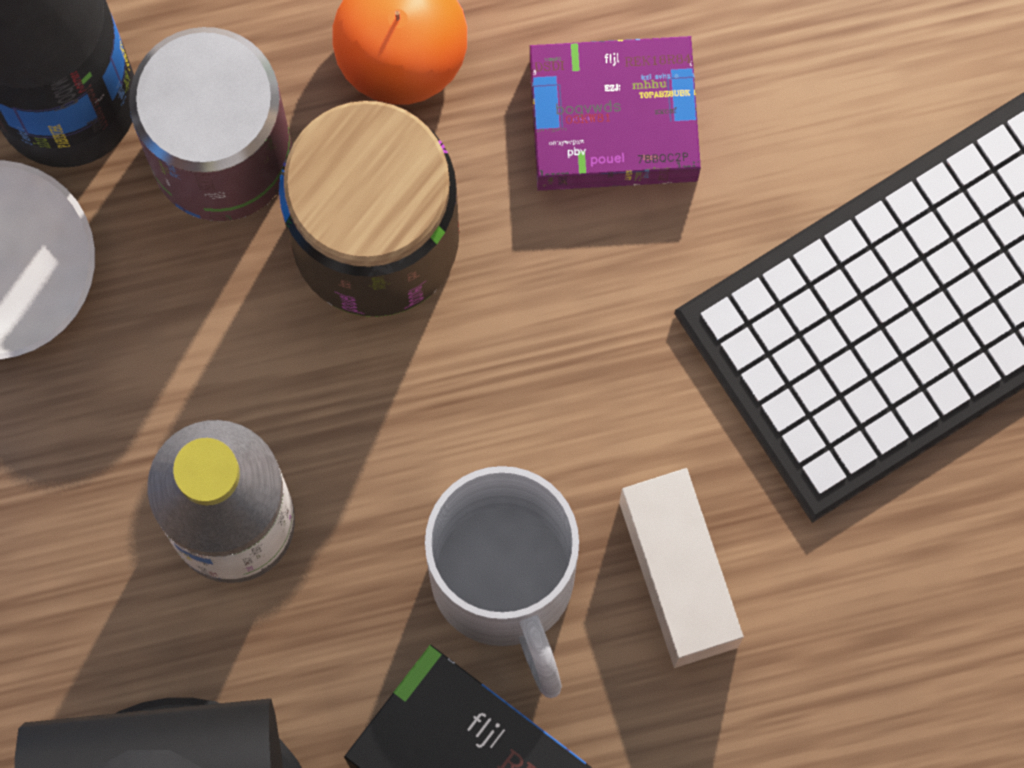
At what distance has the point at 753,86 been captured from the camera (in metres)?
1.794

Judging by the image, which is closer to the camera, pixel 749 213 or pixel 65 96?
pixel 65 96

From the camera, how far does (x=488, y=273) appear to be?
5.821ft

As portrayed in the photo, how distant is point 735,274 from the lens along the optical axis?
1761 mm

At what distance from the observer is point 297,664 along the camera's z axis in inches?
68.31

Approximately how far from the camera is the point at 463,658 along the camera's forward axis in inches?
68.34

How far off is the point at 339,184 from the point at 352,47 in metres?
0.110

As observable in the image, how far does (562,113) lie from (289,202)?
6.93 inches

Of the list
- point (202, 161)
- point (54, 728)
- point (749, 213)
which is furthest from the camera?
point (749, 213)

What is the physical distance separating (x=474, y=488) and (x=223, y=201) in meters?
0.204

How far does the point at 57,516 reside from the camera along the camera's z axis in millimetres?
1750

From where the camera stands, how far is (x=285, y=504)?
5.500 feet

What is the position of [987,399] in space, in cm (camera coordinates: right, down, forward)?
(24.3, 0.8, 174.8)

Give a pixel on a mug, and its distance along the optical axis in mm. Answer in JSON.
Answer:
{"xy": [504, 562], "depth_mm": 1741}

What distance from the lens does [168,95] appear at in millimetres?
1678

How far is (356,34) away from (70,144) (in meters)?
0.157

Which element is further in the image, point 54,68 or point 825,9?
point 825,9

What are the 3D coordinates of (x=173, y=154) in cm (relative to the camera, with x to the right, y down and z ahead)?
(-16.6, -11.2, 167.3)

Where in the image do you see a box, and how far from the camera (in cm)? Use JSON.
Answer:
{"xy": [614, 113], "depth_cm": 176.1}
